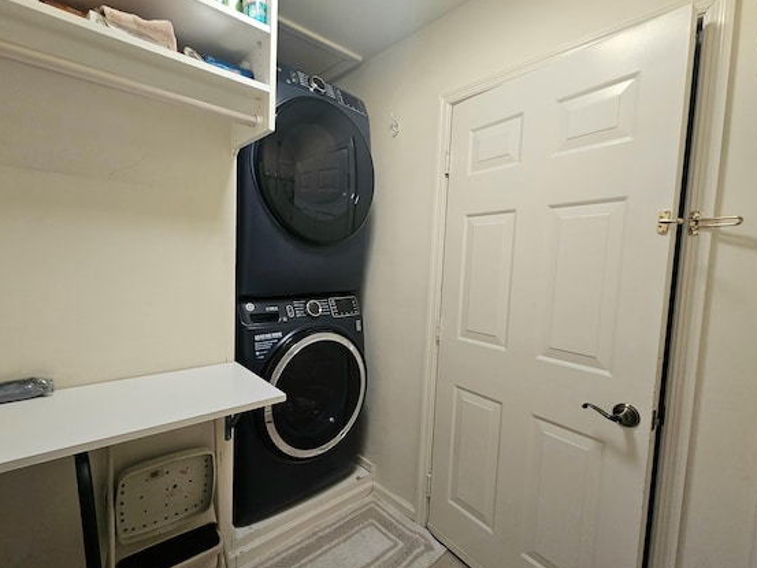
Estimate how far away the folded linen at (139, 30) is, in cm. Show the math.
Opposite edges: (88, 12), (177, 46)
Actual span ≈ 23.9 cm
Span in pixels = √((177 − 88)² + (46 − 12)²) = 95 px
Focal length ≈ 350 px
Depth = focal length × actual span ÷ span in pixels = 350 × 23.9 ÷ 95 = 88.1 cm
